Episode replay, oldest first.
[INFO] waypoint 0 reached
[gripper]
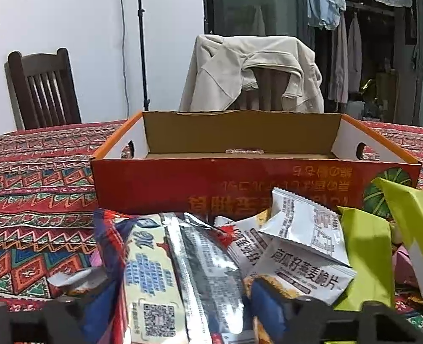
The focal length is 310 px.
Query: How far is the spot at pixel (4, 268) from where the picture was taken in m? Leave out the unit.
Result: 0.23
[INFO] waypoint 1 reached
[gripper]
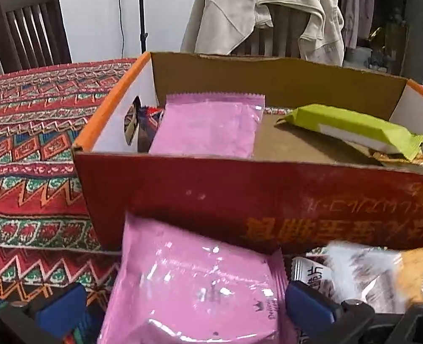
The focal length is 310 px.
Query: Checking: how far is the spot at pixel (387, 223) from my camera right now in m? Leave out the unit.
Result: 0.17
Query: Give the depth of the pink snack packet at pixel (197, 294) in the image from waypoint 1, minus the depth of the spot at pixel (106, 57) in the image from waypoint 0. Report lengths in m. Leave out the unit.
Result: -1.44
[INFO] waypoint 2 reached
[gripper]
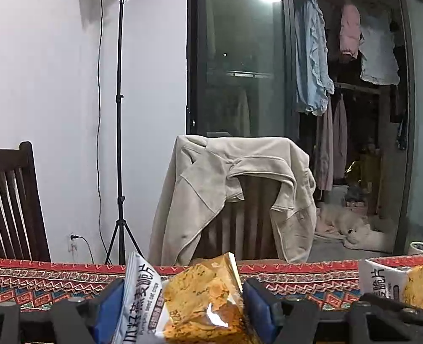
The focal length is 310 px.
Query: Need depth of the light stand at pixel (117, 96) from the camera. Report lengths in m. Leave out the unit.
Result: 1.62
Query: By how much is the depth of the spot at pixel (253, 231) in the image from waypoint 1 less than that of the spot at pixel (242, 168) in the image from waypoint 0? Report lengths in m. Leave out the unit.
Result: 0.10
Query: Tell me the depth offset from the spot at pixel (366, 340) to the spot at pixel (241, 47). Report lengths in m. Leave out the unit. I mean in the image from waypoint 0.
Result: 1.14
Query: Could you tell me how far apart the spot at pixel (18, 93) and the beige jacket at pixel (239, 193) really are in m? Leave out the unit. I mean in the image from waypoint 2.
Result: 0.87
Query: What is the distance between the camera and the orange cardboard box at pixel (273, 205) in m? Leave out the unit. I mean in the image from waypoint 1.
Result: 0.16
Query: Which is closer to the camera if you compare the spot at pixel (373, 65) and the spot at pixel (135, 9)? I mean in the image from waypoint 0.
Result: spot at pixel (135, 9)
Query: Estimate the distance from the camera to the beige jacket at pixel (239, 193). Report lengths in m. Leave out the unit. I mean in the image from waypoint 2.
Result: 1.12
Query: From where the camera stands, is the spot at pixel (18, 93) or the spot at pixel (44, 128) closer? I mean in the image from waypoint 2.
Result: spot at pixel (18, 93)
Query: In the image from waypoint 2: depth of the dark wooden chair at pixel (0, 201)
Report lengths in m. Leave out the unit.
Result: 0.77
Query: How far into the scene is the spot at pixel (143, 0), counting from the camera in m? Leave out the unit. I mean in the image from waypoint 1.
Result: 1.52
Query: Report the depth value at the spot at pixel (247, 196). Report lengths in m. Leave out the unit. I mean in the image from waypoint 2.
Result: 1.14
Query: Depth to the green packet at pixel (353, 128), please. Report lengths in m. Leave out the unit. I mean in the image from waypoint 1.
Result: 0.27
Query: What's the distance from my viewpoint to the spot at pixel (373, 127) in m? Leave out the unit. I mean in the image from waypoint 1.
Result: 0.26
